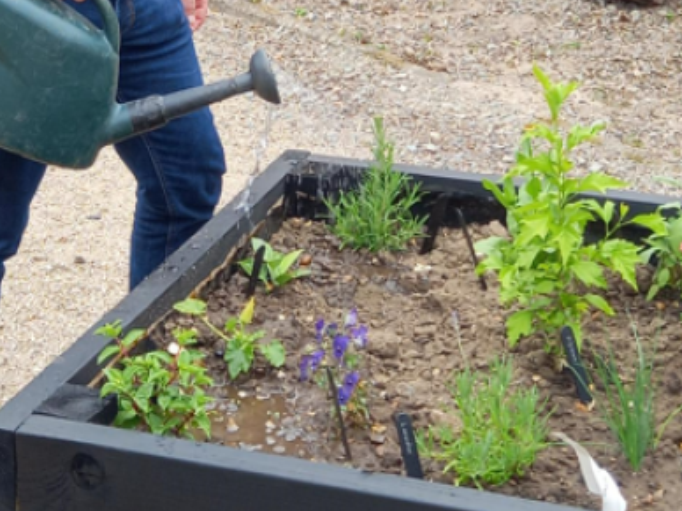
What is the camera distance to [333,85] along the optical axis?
17.2 feet

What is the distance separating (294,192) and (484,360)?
66 centimetres

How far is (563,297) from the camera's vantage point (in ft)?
7.04

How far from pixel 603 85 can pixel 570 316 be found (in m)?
3.32

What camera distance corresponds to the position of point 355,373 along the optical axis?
199 cm

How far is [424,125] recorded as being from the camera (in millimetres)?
4873

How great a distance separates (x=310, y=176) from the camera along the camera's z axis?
2654 millimetres

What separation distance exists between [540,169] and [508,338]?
28 centimetres

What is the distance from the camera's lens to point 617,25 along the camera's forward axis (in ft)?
19.3

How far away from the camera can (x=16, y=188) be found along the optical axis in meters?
2.29

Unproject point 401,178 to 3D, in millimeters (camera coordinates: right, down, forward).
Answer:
(117, -150, 2576)

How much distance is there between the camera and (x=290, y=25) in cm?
585

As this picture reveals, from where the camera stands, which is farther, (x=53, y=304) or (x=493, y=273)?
(x=53, y=304)

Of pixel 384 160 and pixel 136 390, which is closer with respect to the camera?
pixel 136 390

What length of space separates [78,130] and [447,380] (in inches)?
27.8

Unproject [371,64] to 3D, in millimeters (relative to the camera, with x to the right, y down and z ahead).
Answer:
(126, -784, 5441)

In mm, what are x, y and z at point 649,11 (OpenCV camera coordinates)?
(1396, -1107, 6057)

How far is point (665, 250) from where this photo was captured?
2.31m

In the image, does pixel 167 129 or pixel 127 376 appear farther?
pixel 167 129

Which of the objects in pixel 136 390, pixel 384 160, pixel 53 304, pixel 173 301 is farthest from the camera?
pixel 53 304

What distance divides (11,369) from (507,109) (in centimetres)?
243

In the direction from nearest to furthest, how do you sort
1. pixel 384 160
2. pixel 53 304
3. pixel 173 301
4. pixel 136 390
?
pixel 136 390
pixel 173 301
pixel 384 160
pixel 53 304

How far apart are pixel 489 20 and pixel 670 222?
12.1ft
